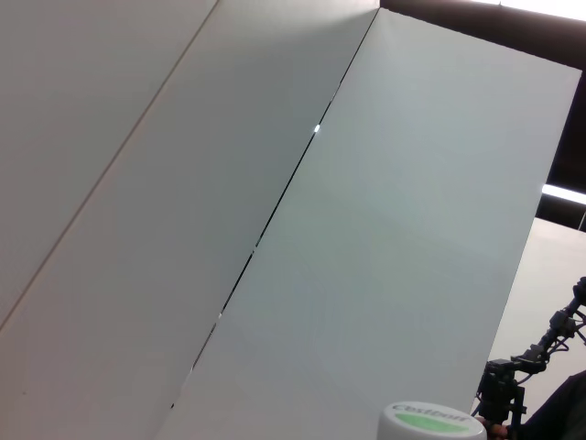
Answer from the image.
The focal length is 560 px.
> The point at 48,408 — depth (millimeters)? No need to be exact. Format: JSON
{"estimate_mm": 573}
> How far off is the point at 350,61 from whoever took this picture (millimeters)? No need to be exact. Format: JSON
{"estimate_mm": 1001}
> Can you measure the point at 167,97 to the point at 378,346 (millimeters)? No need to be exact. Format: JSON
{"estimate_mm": 489}
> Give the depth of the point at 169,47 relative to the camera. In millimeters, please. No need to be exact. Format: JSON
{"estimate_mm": 555}
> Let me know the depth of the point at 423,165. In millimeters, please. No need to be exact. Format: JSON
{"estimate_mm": 930}
